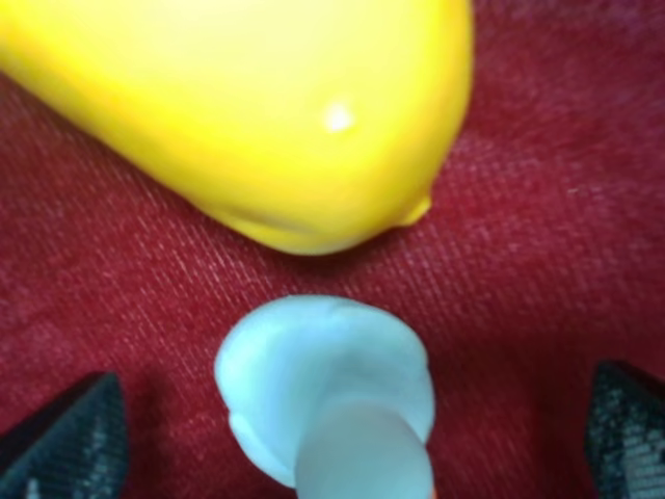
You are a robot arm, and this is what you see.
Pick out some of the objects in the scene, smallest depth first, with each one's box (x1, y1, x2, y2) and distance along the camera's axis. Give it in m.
- yellow plastic object: [0, 0, 472, 255], 0.079 m
- light blue plastic object: [214, 295, 434, 499], 0.125 m

